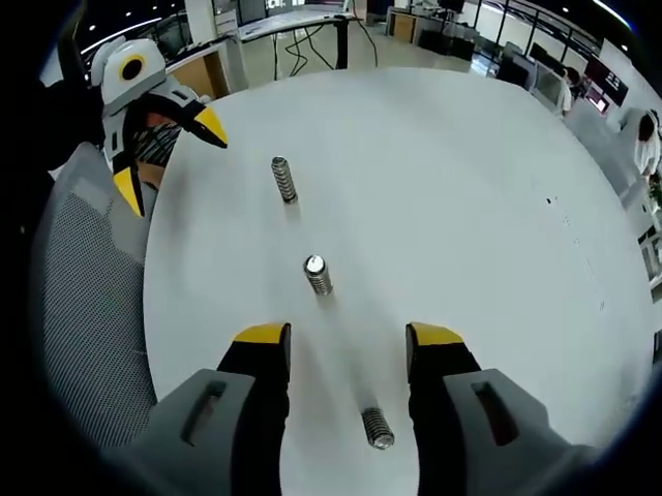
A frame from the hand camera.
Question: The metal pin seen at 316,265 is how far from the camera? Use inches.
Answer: Estimated at 6 in.

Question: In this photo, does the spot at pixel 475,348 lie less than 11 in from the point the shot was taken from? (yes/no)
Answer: yes

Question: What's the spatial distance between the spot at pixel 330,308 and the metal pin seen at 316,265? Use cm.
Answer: Just about 5 cm.

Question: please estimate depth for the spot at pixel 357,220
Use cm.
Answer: Close to 22 cm.

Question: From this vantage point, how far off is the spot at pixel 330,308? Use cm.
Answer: Estimated at 18 cm.

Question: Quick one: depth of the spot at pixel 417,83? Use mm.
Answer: Approximately 414 mm.

